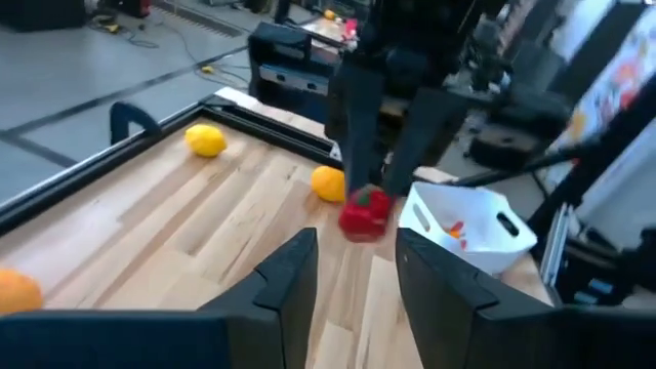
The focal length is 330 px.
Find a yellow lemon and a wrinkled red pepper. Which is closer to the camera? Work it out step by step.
Yellow lemon: pixel (203, 136), depth ≈ 56.2 cm
Wrinkled red pepper: pixel (367, 208), depth ≈ 15.0 cm
Depths: 15.0 < 56.2
Answer: wrinkled red pepper
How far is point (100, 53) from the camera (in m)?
2.777
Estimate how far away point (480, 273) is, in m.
0.071
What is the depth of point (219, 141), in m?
0.577
